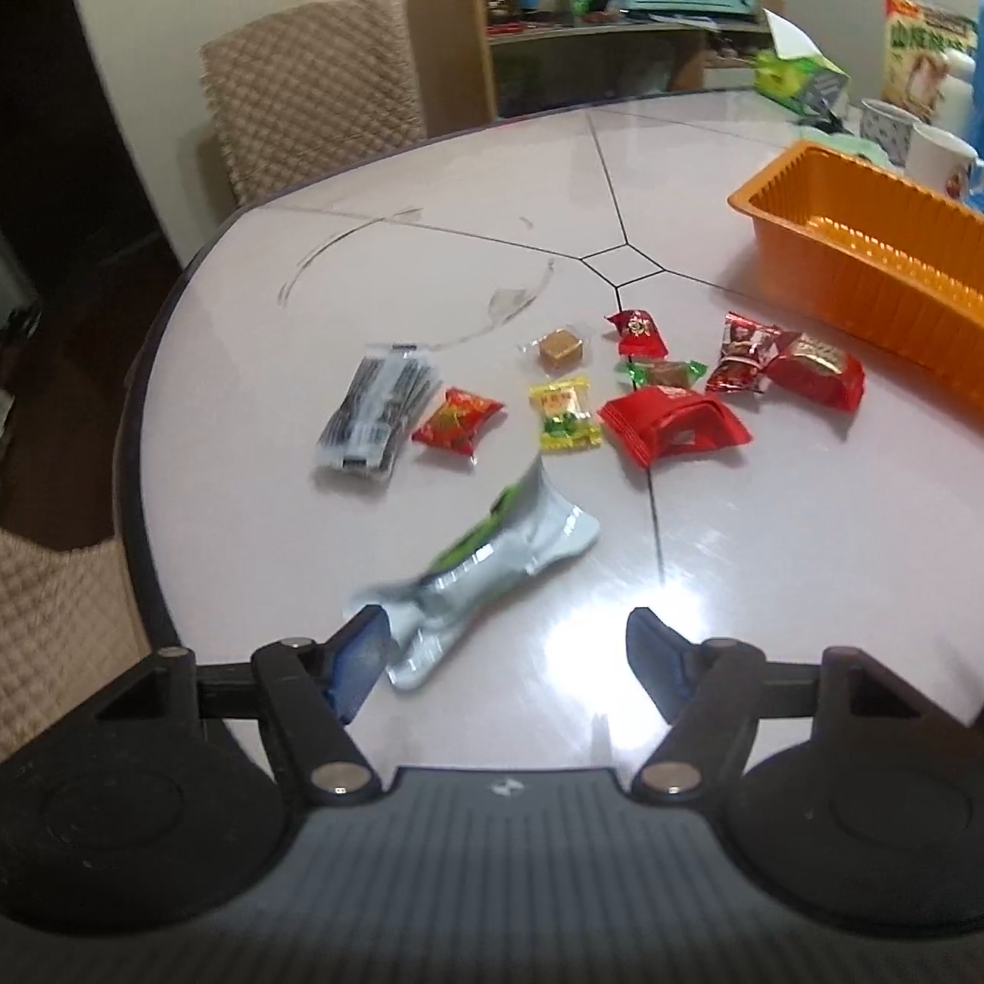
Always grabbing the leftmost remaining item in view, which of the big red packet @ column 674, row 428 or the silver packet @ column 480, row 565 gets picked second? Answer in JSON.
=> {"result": "the big red packet"}
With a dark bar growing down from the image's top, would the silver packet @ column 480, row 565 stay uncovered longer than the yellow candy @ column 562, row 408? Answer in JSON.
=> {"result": "yes"}
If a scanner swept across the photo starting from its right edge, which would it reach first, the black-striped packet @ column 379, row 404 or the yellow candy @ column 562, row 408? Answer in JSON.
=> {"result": "the yellow candy"}
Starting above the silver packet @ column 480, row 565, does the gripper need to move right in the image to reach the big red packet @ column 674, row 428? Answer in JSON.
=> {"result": "yes"}
